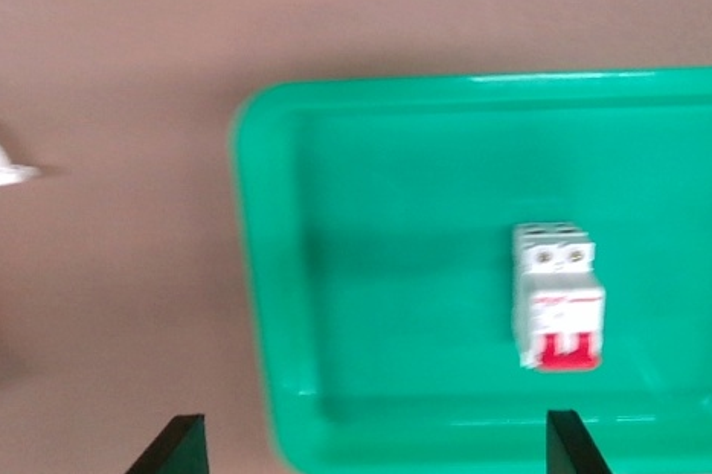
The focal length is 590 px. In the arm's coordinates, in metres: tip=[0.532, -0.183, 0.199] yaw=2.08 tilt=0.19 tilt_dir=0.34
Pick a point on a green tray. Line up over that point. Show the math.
Green tray: pixel (386, 189)
Spot straight below the gripper: (405, 205)
Gap right in the image: about -0.012 m
Gap up in the image: about 0.010 m
Image right, in the arm's axes = (cos(yaw), sin(yaw)) = (cos(2.08), sin(2.08)) = (-0.487, 0.873)
Image up, in the arm's axes = (-sin(yaw), cos(yaw)) = (-0.873, -0.487)
Move = gap right * image right + gap up * image up = -0.012 * (-0.487, 0.873) + 0.010 * (-0.873, -0.487) = (-0.003, -0.015) m
New position = tip + move = (0.532, -0.183) + (-0.003, -0.015) = (0.529, -0.198) m
Length of the move = sqrt((-0.003)^2 + (-0.015)^2) = 0.015 m
Already lined up (within 0.02 m)? 0.015 < 0.02, so yes
